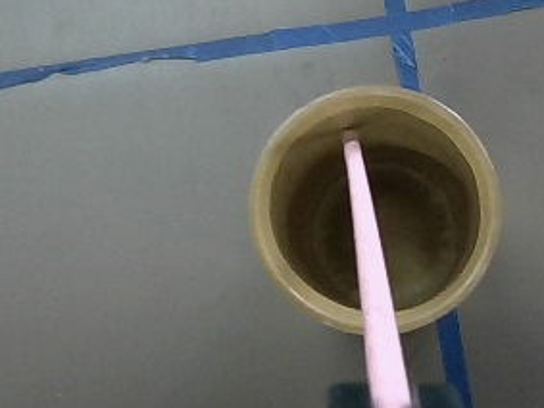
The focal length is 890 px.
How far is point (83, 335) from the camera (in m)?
0.419
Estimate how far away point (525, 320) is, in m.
0.401
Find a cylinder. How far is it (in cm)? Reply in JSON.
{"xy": [435, 191], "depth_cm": 39.8}
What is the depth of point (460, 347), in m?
0.401
